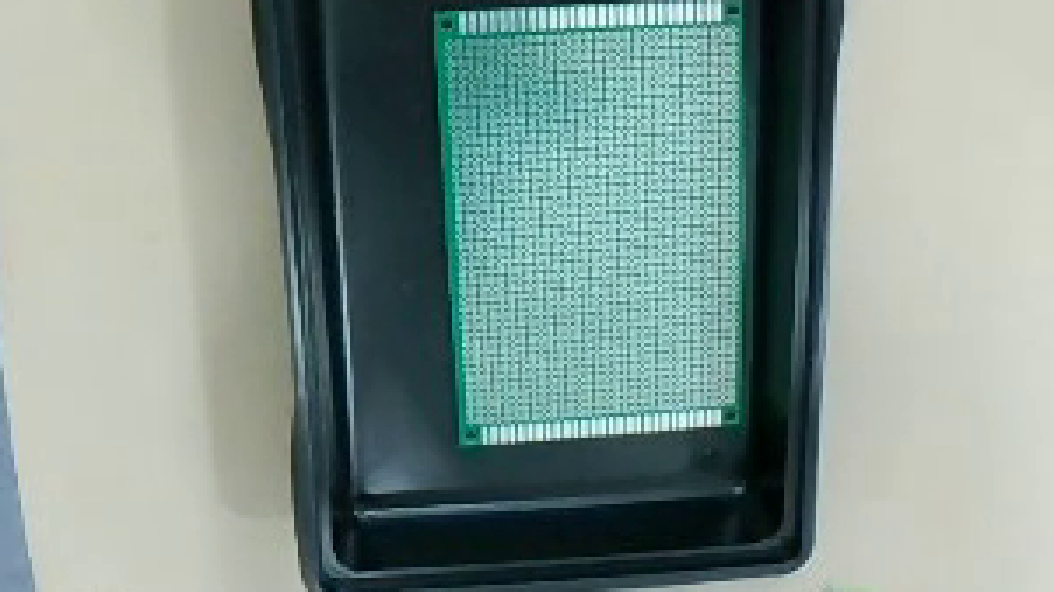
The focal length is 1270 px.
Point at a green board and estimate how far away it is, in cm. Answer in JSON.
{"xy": [593, 117], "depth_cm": 32.1}
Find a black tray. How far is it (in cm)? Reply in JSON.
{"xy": [414, 509], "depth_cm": 34.7}
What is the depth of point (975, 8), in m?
0.32
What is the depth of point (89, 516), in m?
0.35
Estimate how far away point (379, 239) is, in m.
0.33
